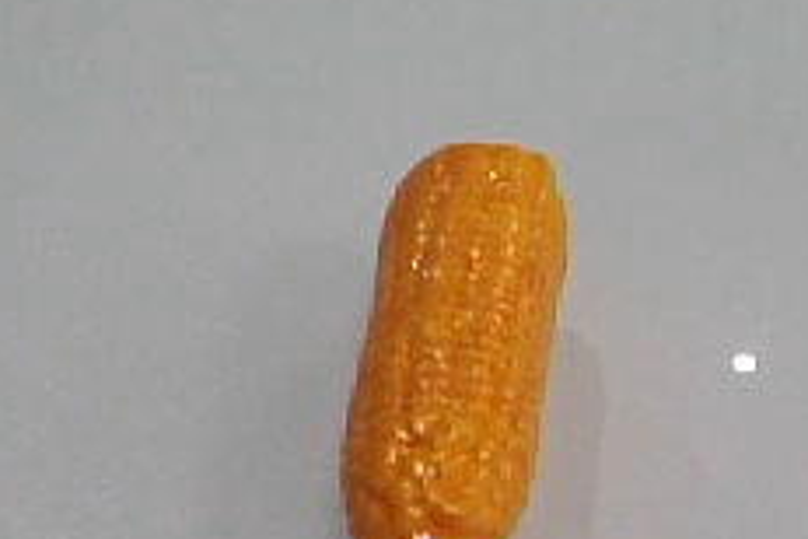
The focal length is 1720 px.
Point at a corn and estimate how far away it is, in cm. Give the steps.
Position in the image: (473, 250)
Edges: (361, 355), (544, 382)
Size in the image = sqrt((544 - 361)^2 + (382 - 355)^2) = 185 px
True size: about 3.8 cm
Distance from the camera = focal length * true size / size in the image = 1720 * 3.8 / 185 = 35.3 cm
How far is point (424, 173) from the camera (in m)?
0.406
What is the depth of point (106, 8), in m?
0.570
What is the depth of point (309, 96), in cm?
52.5
